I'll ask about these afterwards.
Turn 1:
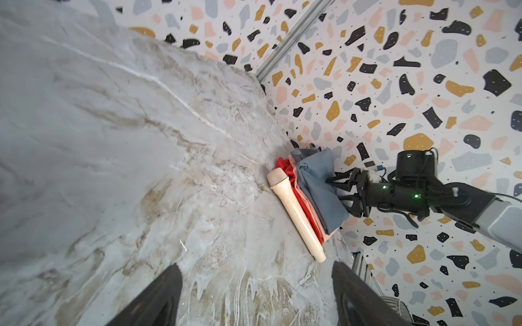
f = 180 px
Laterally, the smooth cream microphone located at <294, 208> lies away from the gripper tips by 3.5 inches right.
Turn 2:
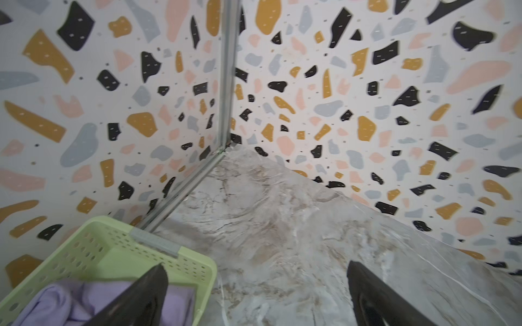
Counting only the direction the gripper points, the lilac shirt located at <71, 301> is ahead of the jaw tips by 3.4 inches.
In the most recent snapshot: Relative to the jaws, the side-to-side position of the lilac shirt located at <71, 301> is 9.7 inches left.
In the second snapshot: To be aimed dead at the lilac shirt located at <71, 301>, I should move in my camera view down.
